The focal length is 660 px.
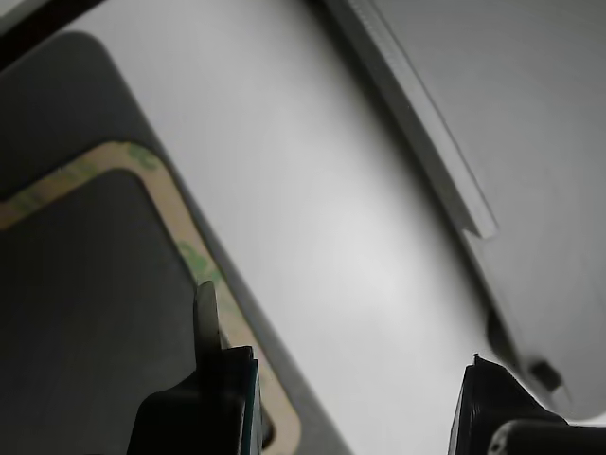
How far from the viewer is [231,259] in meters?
0.26

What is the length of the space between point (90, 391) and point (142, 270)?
2.46 inches

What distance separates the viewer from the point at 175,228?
255 millimetres

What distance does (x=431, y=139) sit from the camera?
195mm

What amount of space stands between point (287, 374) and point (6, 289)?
129 millimetres

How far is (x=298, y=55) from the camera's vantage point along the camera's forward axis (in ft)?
0.82

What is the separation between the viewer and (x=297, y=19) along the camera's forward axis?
0.25 metres

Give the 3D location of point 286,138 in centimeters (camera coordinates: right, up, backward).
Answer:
(-1.1, 4.1, -25.6)

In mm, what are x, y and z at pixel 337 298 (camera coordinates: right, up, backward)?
(10, -23, -272)

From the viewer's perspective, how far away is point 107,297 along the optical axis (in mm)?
258

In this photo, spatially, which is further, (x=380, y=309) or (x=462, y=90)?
(x=380, y=309)

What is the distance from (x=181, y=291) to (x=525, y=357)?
13.9cm

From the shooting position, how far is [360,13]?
0.613 ft

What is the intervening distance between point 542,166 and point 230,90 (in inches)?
4.83

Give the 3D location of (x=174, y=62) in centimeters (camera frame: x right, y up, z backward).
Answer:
(-5.5, 7.1, -24.5)

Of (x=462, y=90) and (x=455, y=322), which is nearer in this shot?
(x=462, y=90)

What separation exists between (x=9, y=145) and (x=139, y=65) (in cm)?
6.5

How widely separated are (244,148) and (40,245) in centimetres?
9.5

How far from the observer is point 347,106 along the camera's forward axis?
256mm

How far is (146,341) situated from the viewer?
26.4cm
